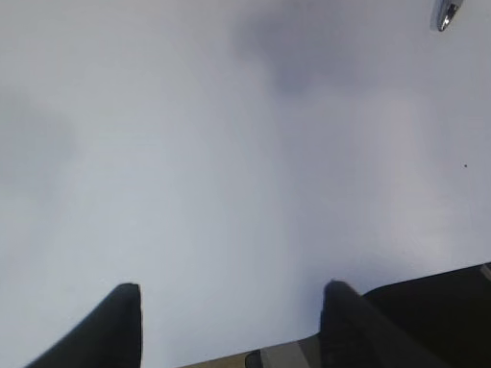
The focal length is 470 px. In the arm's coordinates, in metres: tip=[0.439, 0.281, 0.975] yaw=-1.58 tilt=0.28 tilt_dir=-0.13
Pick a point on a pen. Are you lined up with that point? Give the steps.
Pen: at (455, 3)
Spot straight below the gripper: (216, 211)
Gap right in the image ≈ 0.151 m
Gap up in the image ≈ 0.135 m
Image right, in the arm's axes = (cos(yaw), sin(yaw)) = (cos(-1.58), sin(-1.58)) = (-0.009, -1.000)
Image up, in the arm's axes = (-sin(yaw), cos(yaw)) = (1.000, -0.009)
Move = gap right · image right + gap up · image up = 0.151 · (-0.009, -1.000) + 0.135 · (1.000, -0.009) = (0.134, -0.152) m
Target = tip + move = (0.439, 0.281) + (0.134, -0.152) = (0.573, 0.129) m
Length of the move = √(0.134² + (-0.152)²) = 0.203 m
Lined up (within 0.02 m)? 0.203 ≥ 0.02, so no
